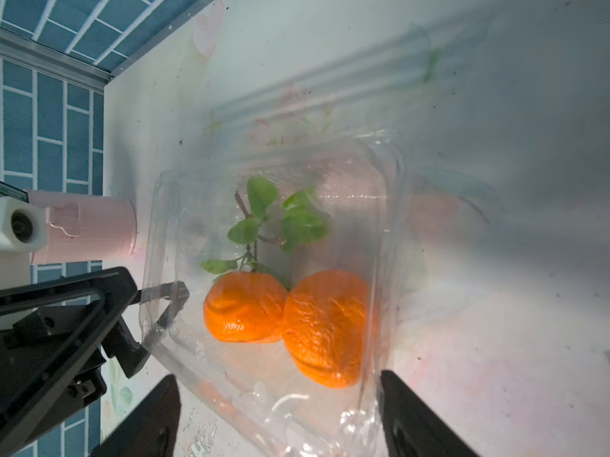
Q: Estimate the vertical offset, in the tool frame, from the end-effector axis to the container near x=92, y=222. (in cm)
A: 5.1 down
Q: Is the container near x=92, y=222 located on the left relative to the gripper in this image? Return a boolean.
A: True
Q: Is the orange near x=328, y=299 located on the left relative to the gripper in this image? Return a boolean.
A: False
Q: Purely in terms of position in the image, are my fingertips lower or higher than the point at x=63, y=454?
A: Higher
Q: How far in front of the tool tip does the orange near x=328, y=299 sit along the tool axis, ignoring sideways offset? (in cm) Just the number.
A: 5.0
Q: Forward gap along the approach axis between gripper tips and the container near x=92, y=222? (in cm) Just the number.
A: 25.1
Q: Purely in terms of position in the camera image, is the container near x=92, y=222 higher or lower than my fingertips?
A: Higher
